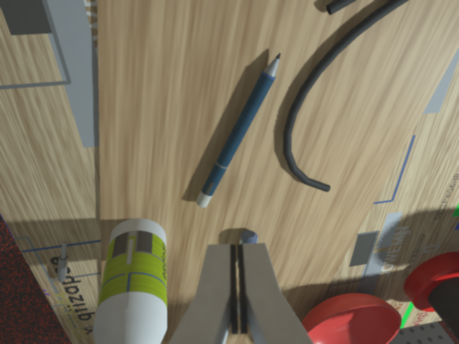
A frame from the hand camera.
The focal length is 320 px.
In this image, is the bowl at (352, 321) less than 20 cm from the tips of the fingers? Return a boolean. false
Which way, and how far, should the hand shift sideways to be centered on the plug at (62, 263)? 149 mm to the left, approximately.
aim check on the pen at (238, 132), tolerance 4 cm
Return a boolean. true
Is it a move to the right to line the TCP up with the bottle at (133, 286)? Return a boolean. false
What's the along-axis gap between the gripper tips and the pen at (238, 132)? 115 mm ahead.
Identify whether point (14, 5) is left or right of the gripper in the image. I'm going with left.
